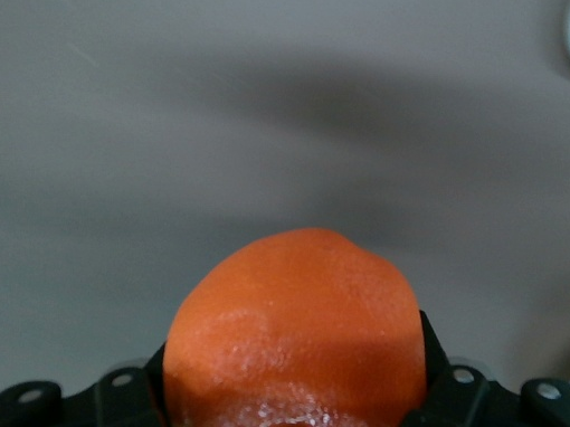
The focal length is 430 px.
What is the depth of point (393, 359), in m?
0.105
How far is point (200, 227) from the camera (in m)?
0.274
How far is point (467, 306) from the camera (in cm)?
31.0
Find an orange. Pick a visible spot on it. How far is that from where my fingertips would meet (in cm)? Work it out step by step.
Where the fingertips would meet: at (307, 327), depth ≈ 16.4 cm
Orange: at (300, 332), depth ≈ 10.2 cm
Ahead = object depth - fingertip depth = 10.2 - 16.4 = -6.2 cm
Right of the fingertips ≈ 0.2 cm
Down from the fingertips ≈ -2.2 cm
Total distance = sqrt(ahead^2 + right^2 + down^2) = sqrt((-6.2)^2 + 0.2^2 + (-2.2)^2) = 6.6 cm
